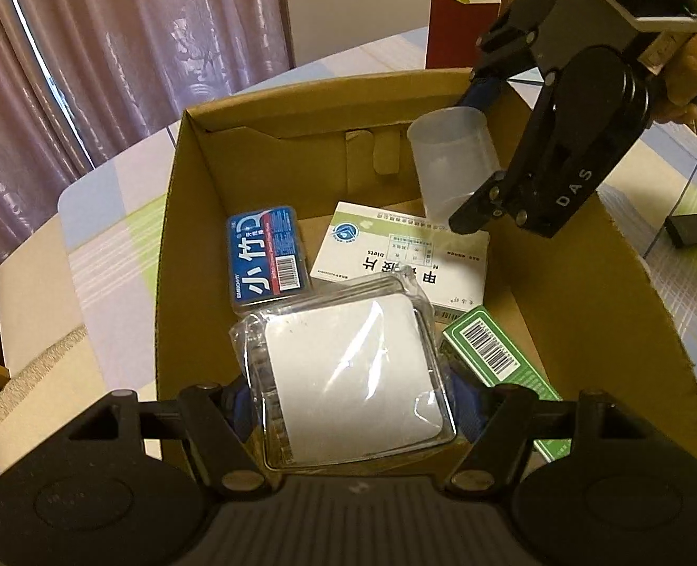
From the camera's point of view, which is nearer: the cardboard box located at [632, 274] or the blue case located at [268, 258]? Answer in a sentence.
Checking the cardboard box located at [632, 274] against the blue case located at [268, 258], the one with less depth is the cardboard box.

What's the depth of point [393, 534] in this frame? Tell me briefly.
Looking through the camera, point [393, 534] is about 49 mm away.

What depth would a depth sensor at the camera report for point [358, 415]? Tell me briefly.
The distance between the lens and point [358, 415] is 125 mm.

